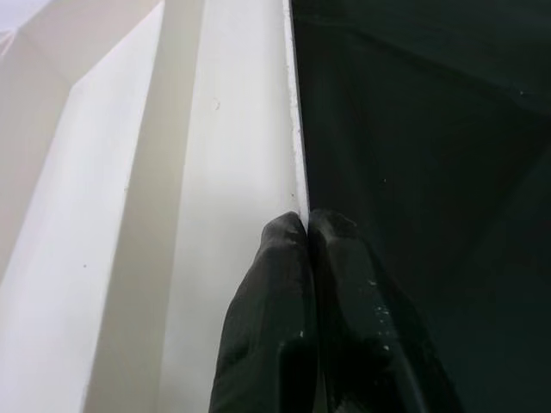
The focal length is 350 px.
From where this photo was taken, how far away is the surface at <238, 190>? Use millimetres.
157 mm.
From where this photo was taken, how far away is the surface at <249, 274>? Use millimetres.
76 mm.
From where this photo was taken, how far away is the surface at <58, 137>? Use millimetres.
254 mm.
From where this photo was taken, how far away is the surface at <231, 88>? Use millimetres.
193 mm.
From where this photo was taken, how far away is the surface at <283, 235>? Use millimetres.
80 mm.
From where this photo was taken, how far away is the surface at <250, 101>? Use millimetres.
182 mm.
